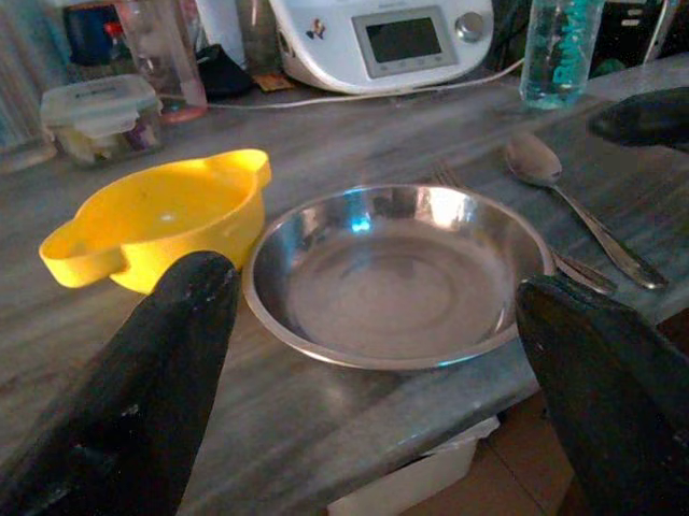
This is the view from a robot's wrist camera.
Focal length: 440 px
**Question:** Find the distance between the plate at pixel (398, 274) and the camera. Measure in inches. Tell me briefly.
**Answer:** Close to 10.3 inches.

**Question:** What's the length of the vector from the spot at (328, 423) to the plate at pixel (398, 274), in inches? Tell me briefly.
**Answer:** Estimated: 4.1 inches.

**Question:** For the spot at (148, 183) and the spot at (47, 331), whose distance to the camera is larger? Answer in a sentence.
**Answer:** The farther one is the spot at (148, 183).

